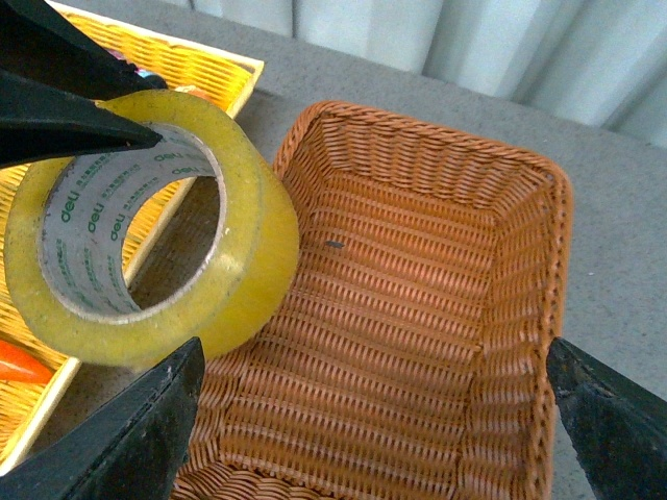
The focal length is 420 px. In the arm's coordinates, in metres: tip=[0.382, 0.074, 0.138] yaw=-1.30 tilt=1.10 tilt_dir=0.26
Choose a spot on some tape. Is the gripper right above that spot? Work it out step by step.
Tape: pixel (251, 259)
Spot straight below the gripper: (329, 460)
Offset right in the picture ≈ -0.037 m
Offset up in the picture ≈ 0.042 m
Picture right, in the arm's axes = (cos(yaw), sin(yaw)) = (cos(-1.30), sin(-1.30)) = (0.267, -0.964)
Picture up, in the arm's axes = (-sin(yaw), cos(yaw)) = (0.964, 0.267)
Move = offset right × picture right + offset up × picture up = -0.037 × (0.267, -0.964) + 0.042 × (0.964, 0.267) = (0.031, 0.047) m
Goal = tip + move = (0.382, 0.074) + (0.031, 0.047) = (0.413, 0.121) m
Length of the move = √(0.031² + 0.047²) = 0.056 m
Lined up (within 0.02 m)? 0.056 ≥ 0.02, so no
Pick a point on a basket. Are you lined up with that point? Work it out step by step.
Basket: pixel (418, 313)
Spot straight below the gripper: (329, 460)
Offset right in the picture ≈ 0.070 m
Offset up in the picture ≈ 0.111 m
Picture right, in the arm's axes = (cos(yaw), sin(yaw)) = (cos(-1.30), sin(-1.30)) = (0.267, -0.964)
Picture up, in the arm's axes = (-sin(yaw), cos(yaw)) = (0.964, 0.267)
Move = offset right × picture right + offset up × picture up = 0.070 × (0.267, -0.964) + 0.111 × (0.964, 0.267) = (0.126, -0.038) m
Goal = tip + move = (0.382, 0.074) + (0.126, -0.038) = (0.508, 0.036) m
Length of the move = √(0.126² + (-0.038)²) = 0.132 m
Lined up (within 0.02 m)? 0.132 ≥ 0.02, so no
